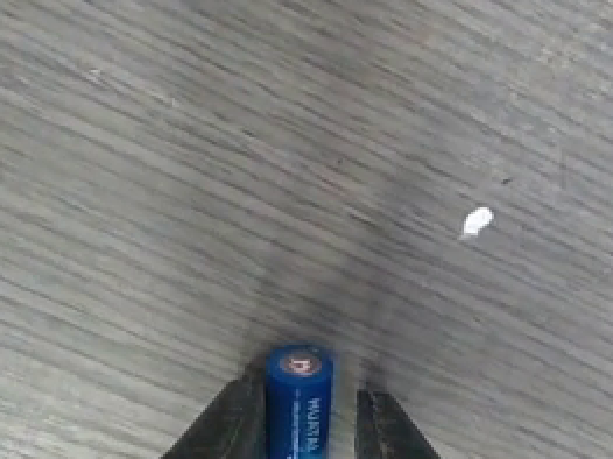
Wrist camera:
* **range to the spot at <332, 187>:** 13.1 cm
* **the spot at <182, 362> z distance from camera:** 14.6 cm
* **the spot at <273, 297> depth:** 14.0 cm
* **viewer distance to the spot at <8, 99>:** 12.7 cm
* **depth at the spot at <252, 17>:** 12.0 cm
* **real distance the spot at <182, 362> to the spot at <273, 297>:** 2.0 cm
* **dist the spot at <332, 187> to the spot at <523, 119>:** 2.8 cm
